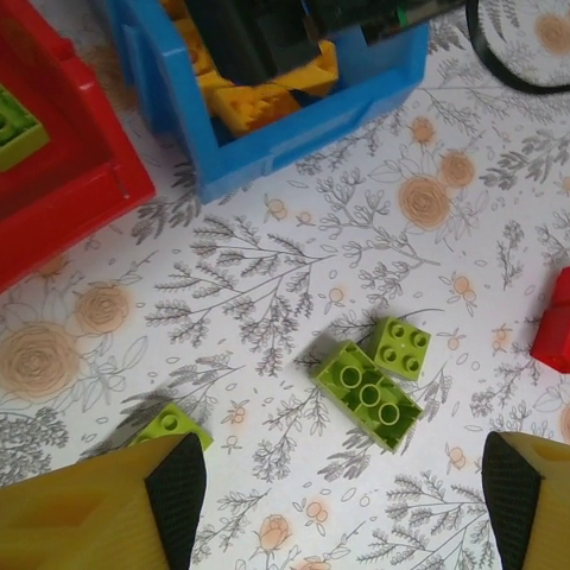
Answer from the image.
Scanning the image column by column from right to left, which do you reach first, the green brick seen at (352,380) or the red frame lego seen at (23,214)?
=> the green brick
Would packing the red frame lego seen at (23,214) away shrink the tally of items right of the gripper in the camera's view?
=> no
